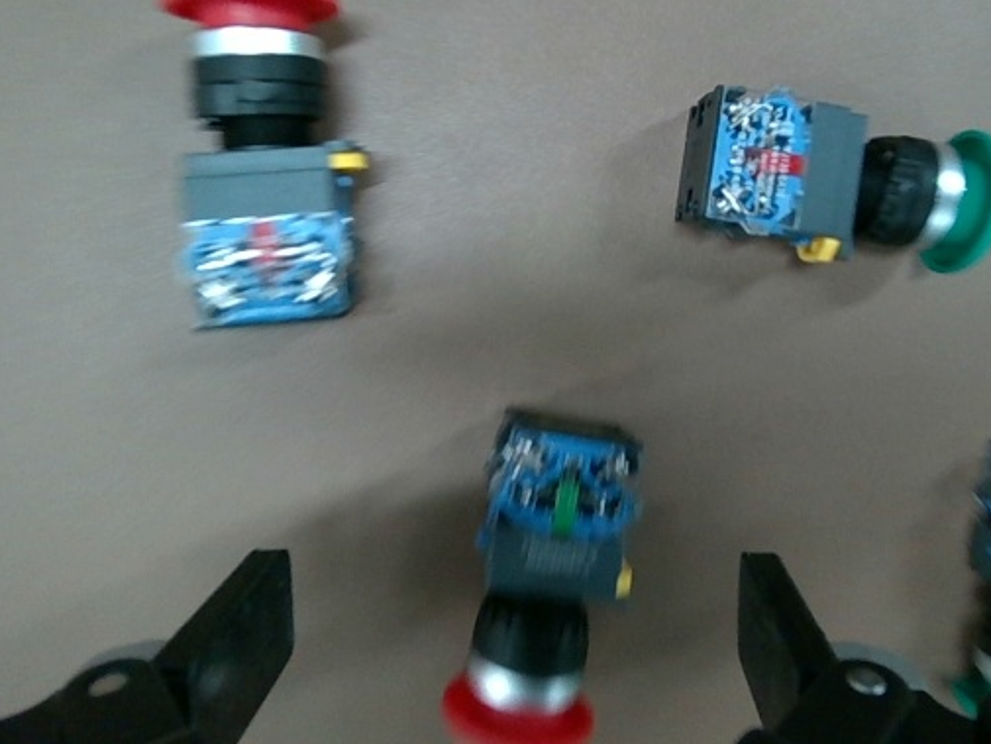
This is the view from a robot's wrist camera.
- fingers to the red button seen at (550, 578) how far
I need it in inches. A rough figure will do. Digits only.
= 1
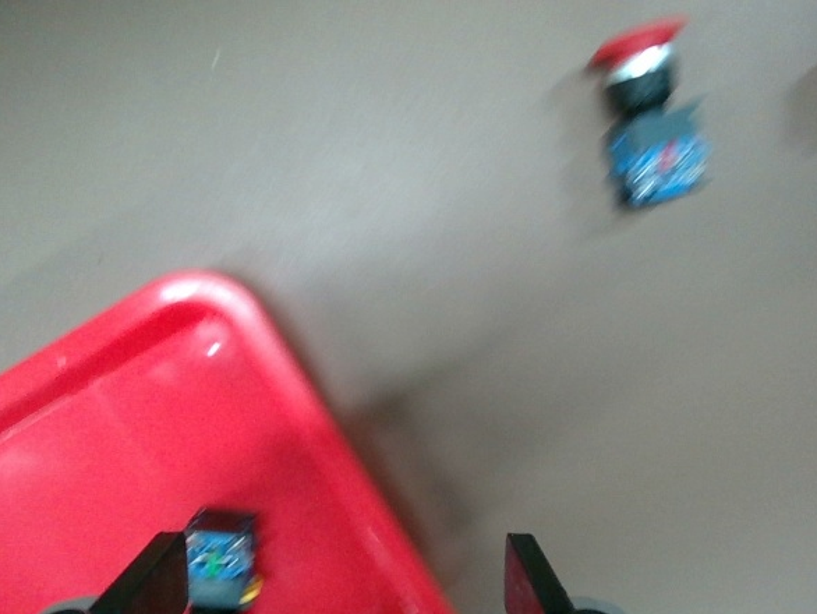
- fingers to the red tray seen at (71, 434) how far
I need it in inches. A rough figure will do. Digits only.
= 8
